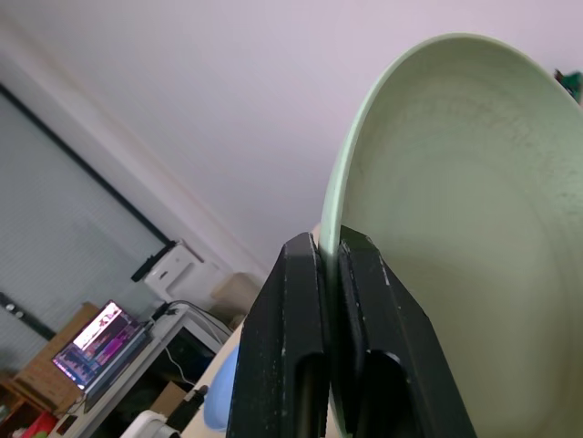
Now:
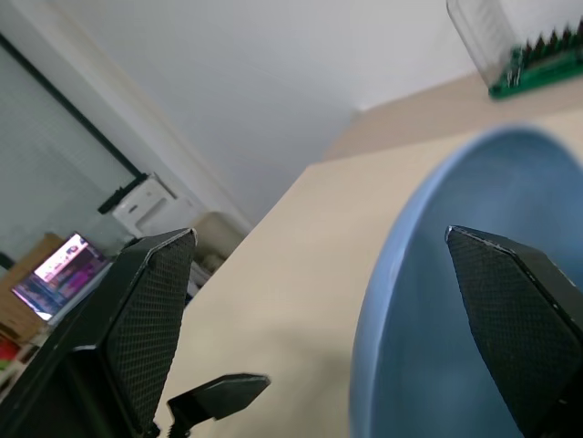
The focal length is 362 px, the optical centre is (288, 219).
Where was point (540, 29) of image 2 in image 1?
hidden
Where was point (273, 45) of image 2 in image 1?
[279, 121]
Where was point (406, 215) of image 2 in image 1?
moved
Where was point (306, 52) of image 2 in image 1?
[307, 124]
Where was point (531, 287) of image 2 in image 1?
on the gripper
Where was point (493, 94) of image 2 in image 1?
hidden
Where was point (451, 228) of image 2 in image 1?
moved
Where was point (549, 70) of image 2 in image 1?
hidden
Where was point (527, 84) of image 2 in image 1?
hidden
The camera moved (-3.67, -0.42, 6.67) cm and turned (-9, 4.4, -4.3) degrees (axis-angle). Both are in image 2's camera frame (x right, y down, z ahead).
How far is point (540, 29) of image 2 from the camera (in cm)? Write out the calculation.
Match in image 1: hidden, so can't triangulate
Depth by eye ~ 54.0 cm
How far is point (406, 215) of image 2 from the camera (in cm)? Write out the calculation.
Match in image 1: it moved, so can't triangulate
Depth by eye ~ 9.6 cm
